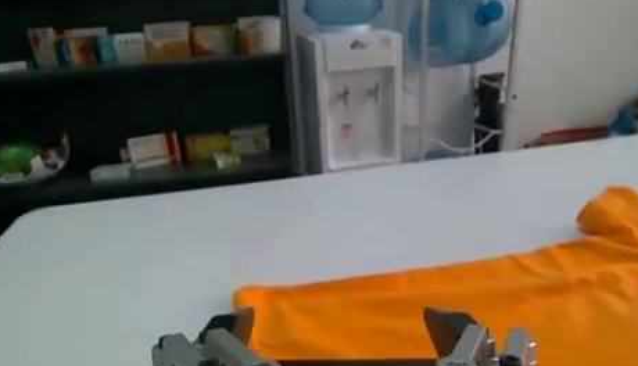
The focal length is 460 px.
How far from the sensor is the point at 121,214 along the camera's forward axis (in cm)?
52.9

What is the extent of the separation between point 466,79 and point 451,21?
1.572 feet

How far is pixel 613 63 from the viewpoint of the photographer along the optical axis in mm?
2089

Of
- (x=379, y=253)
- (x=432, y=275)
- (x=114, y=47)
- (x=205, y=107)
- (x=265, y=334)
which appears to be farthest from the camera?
(x=205, y=107)

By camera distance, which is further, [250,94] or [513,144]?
[513,144]

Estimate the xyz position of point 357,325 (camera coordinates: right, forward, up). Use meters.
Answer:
(0.028, 0.327, -0.103)

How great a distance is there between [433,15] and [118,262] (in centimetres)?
141.5

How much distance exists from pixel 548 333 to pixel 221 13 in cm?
161.4

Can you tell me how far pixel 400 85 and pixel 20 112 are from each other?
135.3 cm

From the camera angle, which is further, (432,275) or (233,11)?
(233,11)

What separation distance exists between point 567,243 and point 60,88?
1736mm

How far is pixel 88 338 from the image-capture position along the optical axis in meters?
0.333

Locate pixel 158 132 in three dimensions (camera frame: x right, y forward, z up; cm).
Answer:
(-61.3, 176.6, 19.1)

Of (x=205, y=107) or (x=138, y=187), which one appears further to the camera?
(x=205, y=107)

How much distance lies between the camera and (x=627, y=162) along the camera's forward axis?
0.585 meters

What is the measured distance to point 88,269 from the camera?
42.4 cm

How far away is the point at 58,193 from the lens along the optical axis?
4.952ft

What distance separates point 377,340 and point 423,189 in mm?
266

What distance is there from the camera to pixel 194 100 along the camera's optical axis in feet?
5.728

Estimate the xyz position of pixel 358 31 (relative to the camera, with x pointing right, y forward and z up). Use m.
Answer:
(0.128, 1.511, 0.488)

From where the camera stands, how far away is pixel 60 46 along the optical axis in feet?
5.135

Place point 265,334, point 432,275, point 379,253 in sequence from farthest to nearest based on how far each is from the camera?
point 379,253, point 432,275, point 265,334

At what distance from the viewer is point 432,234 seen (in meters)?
0.443
